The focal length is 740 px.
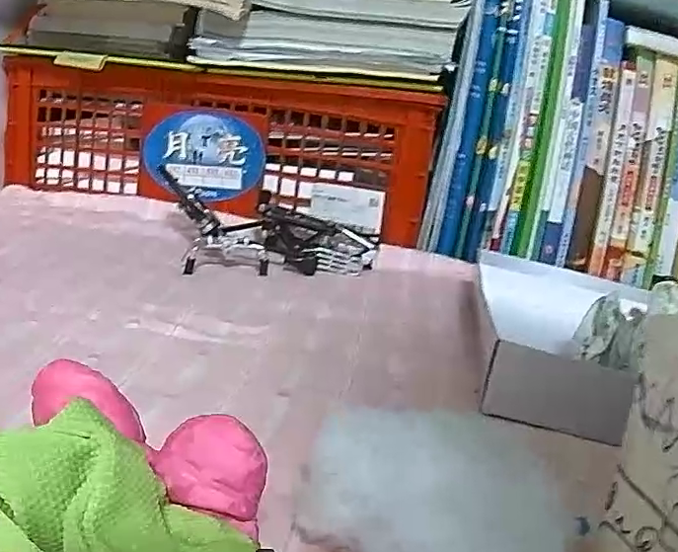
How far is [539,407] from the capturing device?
327 millimetres

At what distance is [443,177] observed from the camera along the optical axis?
2.034 feet

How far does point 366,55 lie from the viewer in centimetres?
56.1

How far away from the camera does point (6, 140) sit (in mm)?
623

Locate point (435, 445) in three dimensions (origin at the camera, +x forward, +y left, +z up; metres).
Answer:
(0.205, -0.028, -0.047)

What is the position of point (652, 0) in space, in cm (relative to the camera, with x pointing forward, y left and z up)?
(59.1, -29.1, 25.1)

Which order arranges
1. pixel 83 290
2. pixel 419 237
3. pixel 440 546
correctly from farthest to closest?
1. pixel 419 237
2. pixel 83 290
3. pixel 440 546

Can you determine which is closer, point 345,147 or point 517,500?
point 517,500

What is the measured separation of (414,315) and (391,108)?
20.3 centimetres

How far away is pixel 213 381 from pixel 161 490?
187 mm

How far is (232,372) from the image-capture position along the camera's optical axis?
32.7 cm

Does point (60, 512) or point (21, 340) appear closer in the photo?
point (60, 512)

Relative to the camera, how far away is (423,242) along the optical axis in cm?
63.2

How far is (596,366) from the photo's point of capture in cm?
31.8

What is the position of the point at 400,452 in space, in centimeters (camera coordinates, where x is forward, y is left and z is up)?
(20.1, -1.8, -4.8)

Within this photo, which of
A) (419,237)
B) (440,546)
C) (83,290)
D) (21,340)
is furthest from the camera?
(419,237)

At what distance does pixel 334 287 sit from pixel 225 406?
19.3cm

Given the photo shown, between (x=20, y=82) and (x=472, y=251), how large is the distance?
424 millimetres

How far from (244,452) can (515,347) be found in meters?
0.193

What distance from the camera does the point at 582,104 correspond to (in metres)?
0.617

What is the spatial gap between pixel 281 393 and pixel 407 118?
0.332 metres

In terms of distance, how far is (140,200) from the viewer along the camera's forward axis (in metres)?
0.624

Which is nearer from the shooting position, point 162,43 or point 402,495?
point 402,495
